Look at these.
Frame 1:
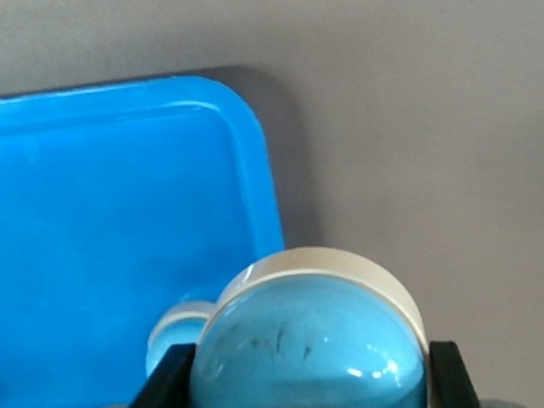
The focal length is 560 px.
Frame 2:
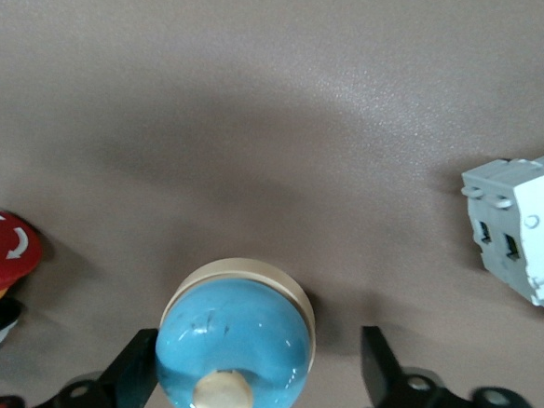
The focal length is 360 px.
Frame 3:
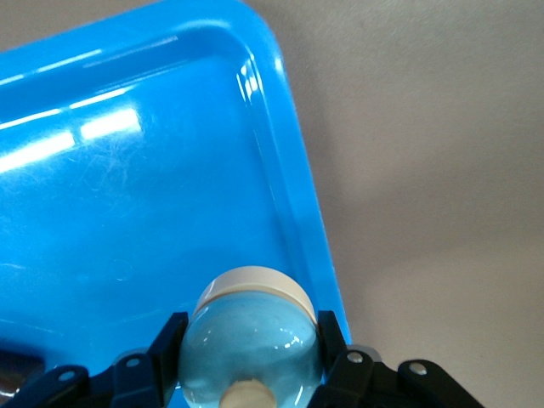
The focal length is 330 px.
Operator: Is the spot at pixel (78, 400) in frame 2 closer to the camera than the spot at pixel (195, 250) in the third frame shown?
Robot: Yes.
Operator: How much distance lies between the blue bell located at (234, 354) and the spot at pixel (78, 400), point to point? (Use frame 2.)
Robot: 1.8 in.
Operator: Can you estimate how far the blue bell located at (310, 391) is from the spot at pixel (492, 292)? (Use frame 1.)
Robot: 9.2 in.
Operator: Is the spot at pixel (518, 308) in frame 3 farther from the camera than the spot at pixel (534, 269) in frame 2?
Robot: Yes.
